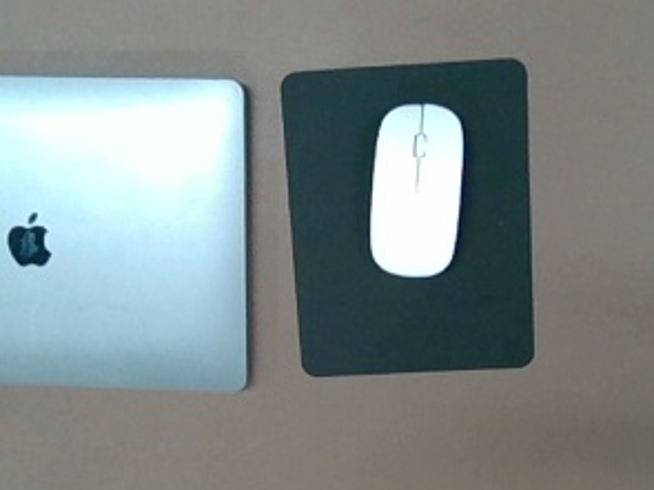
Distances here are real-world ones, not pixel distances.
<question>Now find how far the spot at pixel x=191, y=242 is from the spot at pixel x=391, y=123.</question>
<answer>~16 cm.</answer>
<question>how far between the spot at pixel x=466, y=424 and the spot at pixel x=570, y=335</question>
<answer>~10 cm.</answer>
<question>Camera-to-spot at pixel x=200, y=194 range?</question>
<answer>~60 cm.</answer>
